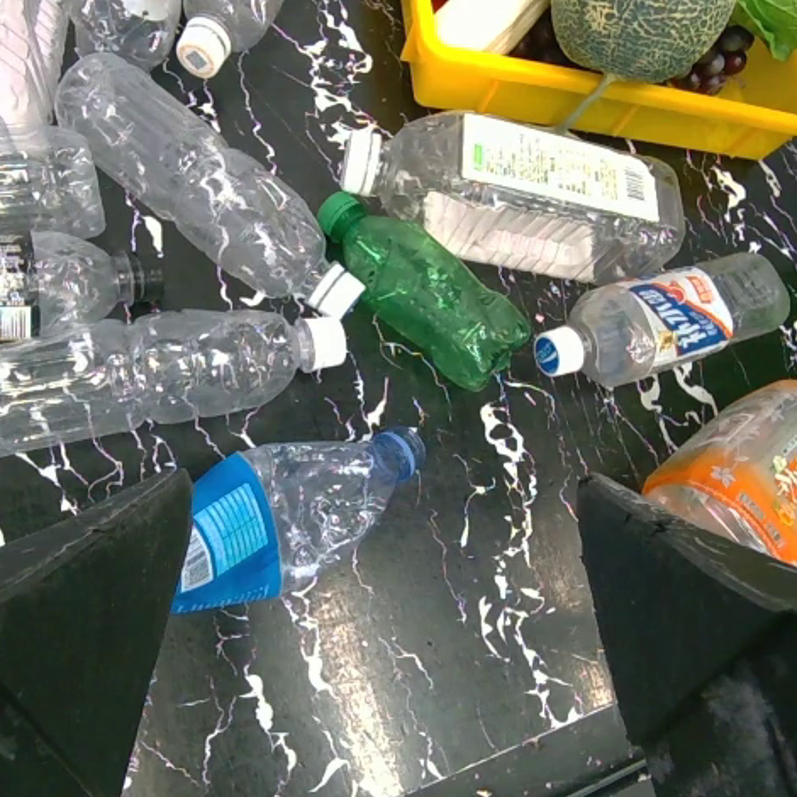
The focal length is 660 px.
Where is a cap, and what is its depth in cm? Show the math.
Location: (558, 350)
Edges: (535, 358), (584, 344)
Apparent size = sqrt((584 - 535)**2 + (358 - 344)**2) = 51 px
True size ~ 3.3 cm
Depth = focal length * true size / apparent size = 660 * 3.3 / 51 = 42.7 cm
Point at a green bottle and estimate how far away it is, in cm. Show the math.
Location: (426, 295)
Edges: (383, 320), (446, 250)
Apparent size = sqrt((446 - 383)**2 + (320 - 250)**2) = 94 px
True size ~ 5.9 cm
Depth = focal length * true size / apparent size = 660 * 5.9 / 94 = 41.4 cm
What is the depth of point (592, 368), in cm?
44.2
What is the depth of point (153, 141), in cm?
38.2
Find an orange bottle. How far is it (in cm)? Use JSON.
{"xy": [777, 477], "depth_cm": 39.5}
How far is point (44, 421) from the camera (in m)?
0.326
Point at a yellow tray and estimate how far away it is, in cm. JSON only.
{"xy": [540, 89], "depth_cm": 49.2}
